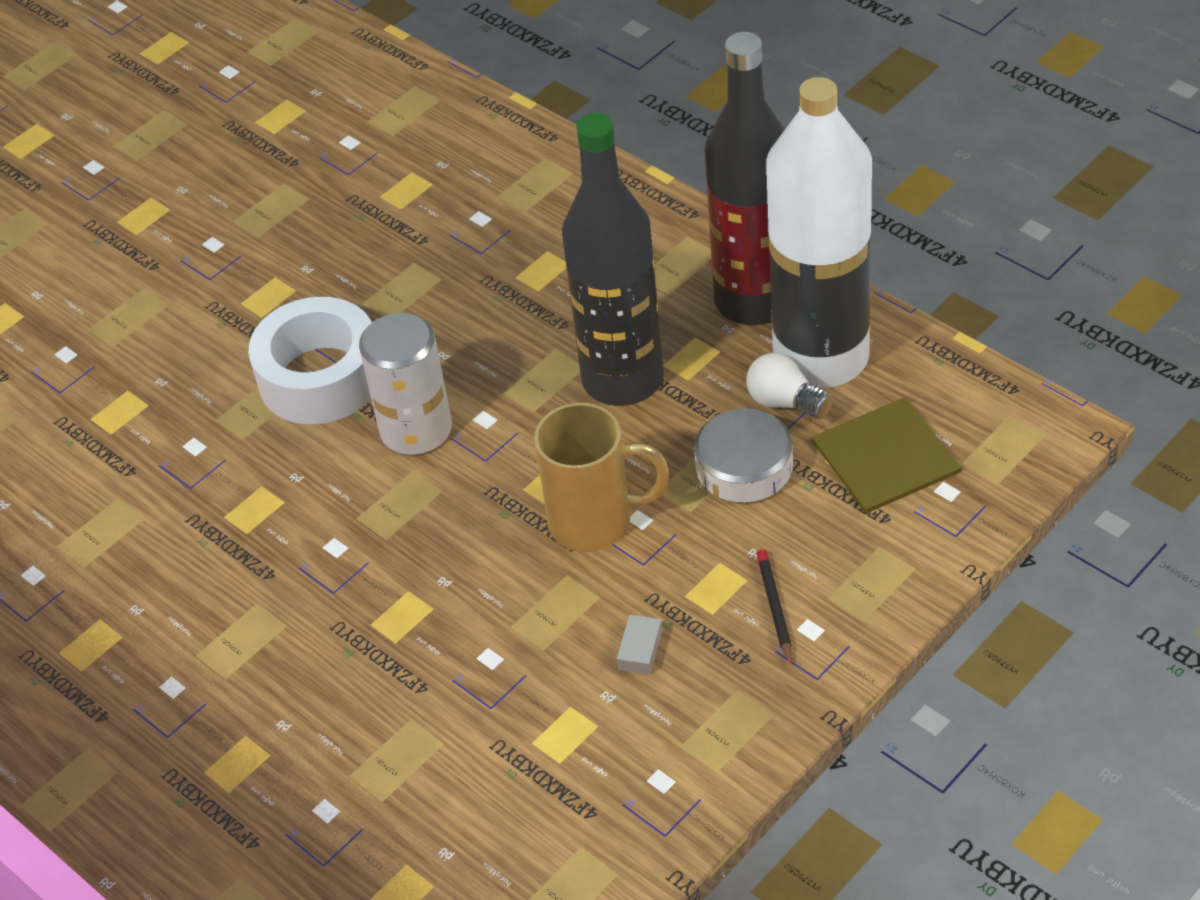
The physical width of the mug @ (594, 488) comes out to eleven centimetres.
Width-wise, the tile @ (886, 455) comes in at ten centimetres.
The depth of the mug @ (594, 488) is one hundred eighty-four centimetres.
The mug @ (594, 488) and the tile @ (886, 455) are twenty-seven centimetres apart.
Measured point to point, the block @ (639, 644) and the pencil @ (774, 603) are twelve centimetres apart.
